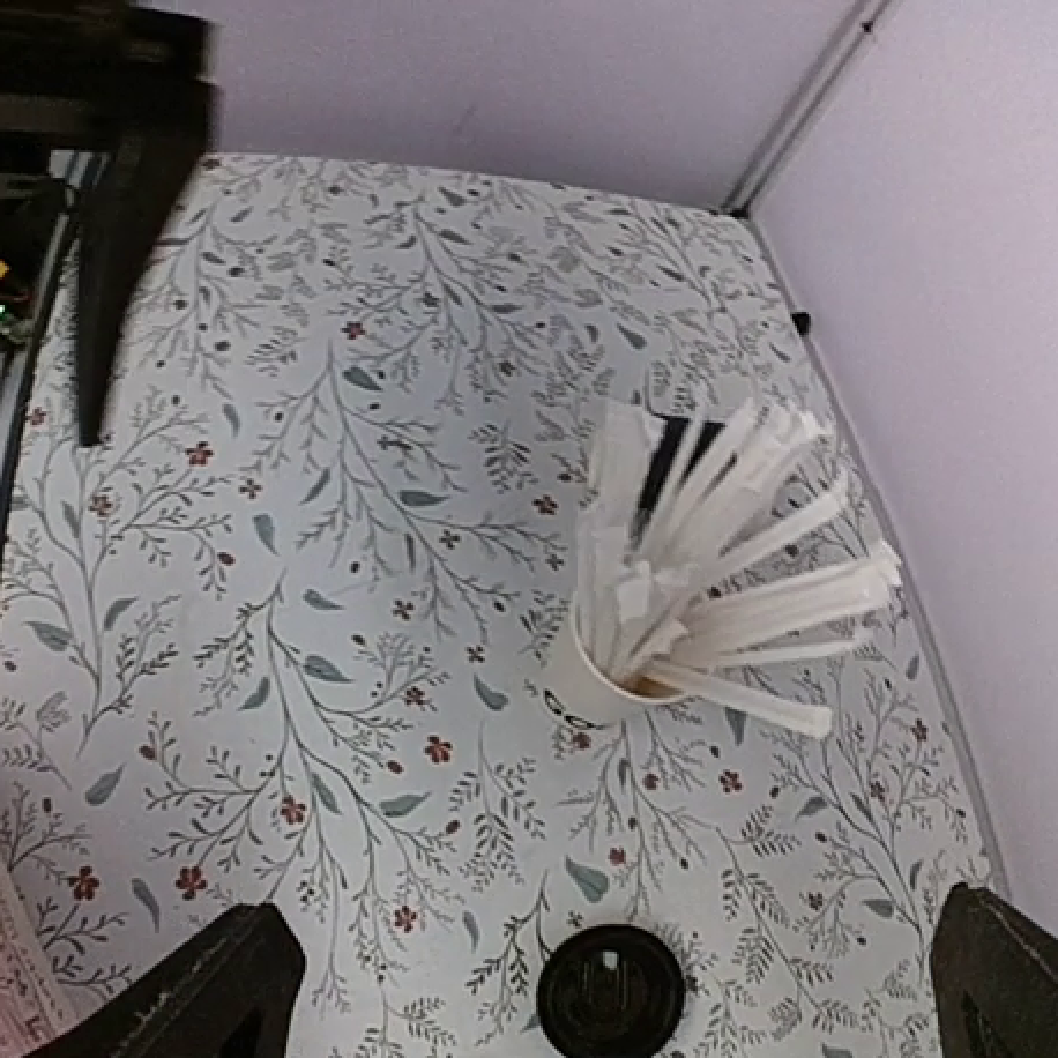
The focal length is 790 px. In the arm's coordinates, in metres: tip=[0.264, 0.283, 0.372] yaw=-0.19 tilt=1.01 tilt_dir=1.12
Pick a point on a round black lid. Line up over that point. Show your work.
Round black lid: pixel (608, 994)
Going straight down, the gripper lands at: (363, 948)
Offset right in the picture ~ 0.144 m
Offset up in the picture ~ -0.023 m
Picture right, in the arm's axes = (cos(yaw), sin(yaw)) = (cos(-0.19), sin(-0.19)) = (0.982, -0.189)
Picture up, in the arm's axes = (-sin(yaw), cos(yaw)) = (0.189, 0.982)
Move = offset right * picture right + offset up * picture up = 0.144 * (0.982, -0.189) + (-0.023) * (0.189, 0.982) = (0.137, -0.050) m
Target = tip + move = (0.264, 0.283) + (0.137, -0.050) = (0.401, 0.233) m
Distance to move = sqrt(0.137**2 + (-0.050)**2) = 0.146 m
Lined up before moving (within 0.02 m)? 0.146 >= 0.02, so no
